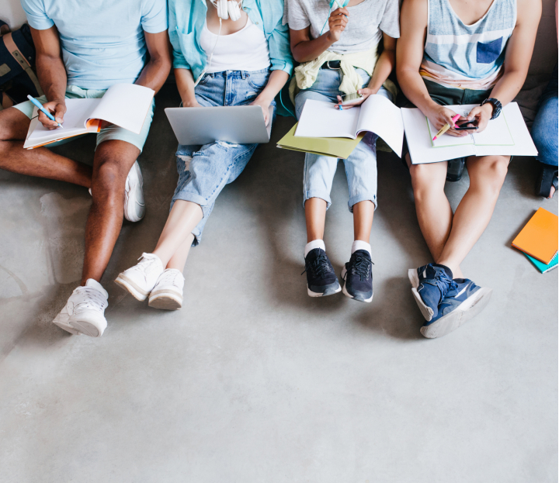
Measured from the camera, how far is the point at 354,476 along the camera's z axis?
1.08 metres

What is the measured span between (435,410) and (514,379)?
0.97 ft

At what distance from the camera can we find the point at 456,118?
1406 millimetres

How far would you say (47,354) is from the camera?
4.35ft

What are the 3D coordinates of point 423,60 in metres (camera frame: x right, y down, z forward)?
(0.65, -0.82, 1.66)

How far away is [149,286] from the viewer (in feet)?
4.25

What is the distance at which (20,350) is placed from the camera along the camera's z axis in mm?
1341

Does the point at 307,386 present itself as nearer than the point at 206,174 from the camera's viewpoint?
Yes

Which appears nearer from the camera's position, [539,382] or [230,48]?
[539,382]

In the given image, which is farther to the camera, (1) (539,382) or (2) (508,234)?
(2) (508,234)

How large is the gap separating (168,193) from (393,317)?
3.85 ft

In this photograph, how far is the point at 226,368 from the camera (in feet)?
4.16

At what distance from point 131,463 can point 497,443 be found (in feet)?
3.65

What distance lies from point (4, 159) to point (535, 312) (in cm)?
224

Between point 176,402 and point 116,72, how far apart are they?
58.9 inches

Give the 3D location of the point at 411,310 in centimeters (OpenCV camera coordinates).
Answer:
(50, 26, 138)

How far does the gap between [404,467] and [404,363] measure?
0.31m

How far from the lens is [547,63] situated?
180 centimetres

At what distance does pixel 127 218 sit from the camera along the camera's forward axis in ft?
5.29

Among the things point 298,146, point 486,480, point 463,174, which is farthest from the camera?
point 463,174

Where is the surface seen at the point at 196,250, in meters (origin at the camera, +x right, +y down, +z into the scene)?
(-0.36, 0.04, 1.57)

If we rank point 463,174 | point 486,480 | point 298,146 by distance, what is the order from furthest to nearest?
point 463,174 > point 298,146 > point 486,480

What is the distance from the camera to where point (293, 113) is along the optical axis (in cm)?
189
